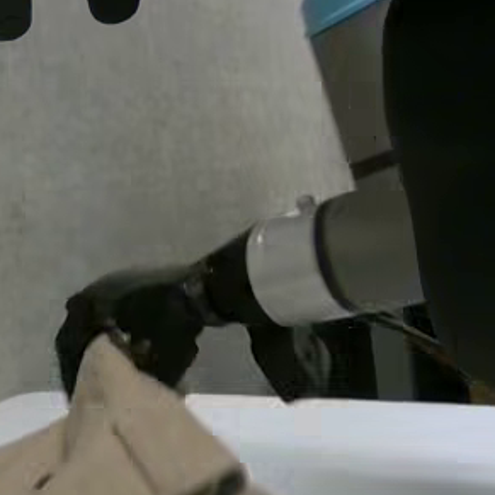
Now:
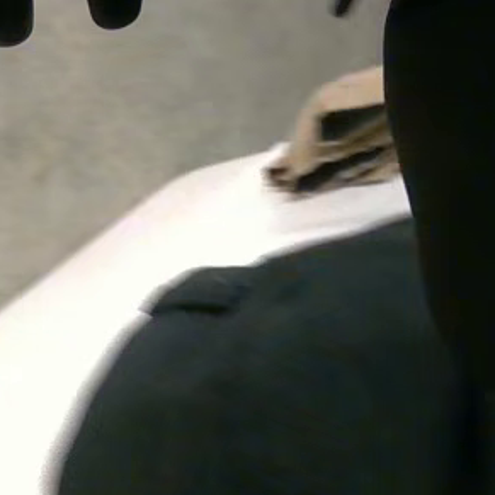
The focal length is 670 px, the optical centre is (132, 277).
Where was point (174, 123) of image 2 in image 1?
[31, 338]
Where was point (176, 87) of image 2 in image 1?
[42, 305]
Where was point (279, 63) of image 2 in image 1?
hidden
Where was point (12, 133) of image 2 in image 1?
out of view
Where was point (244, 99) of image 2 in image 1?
hidden
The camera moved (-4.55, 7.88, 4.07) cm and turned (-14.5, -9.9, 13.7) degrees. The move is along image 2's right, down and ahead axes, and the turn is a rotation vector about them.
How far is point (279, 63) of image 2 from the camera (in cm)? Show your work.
Match in image 1: hidden, so can't triangulate
Depth by eye ≈ 122.8 cm
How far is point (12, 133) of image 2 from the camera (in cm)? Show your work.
Match in image 1: out of view, so can't triangulate
Depth by eye ≈ 81.2 cm
